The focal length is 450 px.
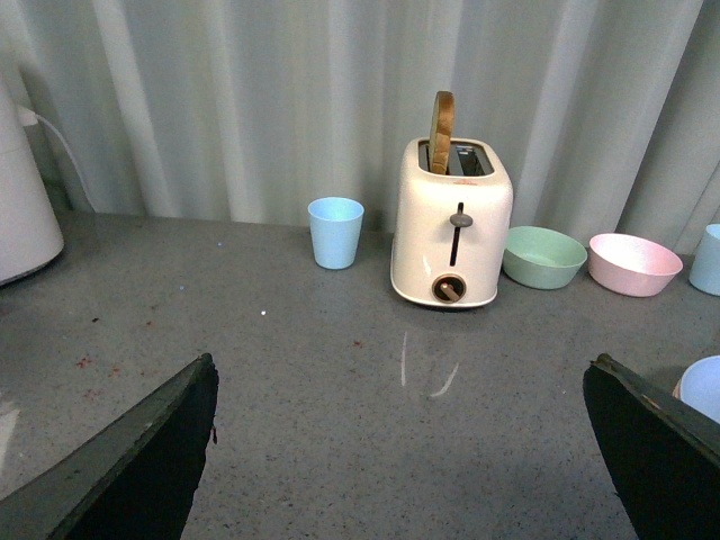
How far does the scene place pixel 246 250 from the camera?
70.1 centimetres

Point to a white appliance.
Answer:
(23, 191)

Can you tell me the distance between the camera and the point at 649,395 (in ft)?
0.272

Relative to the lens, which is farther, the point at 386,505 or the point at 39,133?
the point at 39,133

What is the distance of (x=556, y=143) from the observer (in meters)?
0.667

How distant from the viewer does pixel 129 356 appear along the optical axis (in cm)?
48.1

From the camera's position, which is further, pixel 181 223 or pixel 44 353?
pixel 181 223

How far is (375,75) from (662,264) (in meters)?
0.502

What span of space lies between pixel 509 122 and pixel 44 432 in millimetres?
686

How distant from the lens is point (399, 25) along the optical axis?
0.621 meters

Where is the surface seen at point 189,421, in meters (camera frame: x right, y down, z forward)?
(-0.032, 0.027, 0.084)

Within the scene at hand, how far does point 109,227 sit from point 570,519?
0.769m

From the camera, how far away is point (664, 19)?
0.547m

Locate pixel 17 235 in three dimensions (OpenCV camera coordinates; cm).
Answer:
(-42.9, -5.2, 55.8)

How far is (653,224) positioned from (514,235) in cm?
22.8

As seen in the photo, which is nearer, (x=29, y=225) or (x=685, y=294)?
(x=29, y=225)

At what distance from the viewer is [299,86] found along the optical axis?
66.5 cm

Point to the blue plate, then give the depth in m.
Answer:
(703,388), 0.435 m

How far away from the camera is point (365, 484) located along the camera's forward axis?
35.9cm
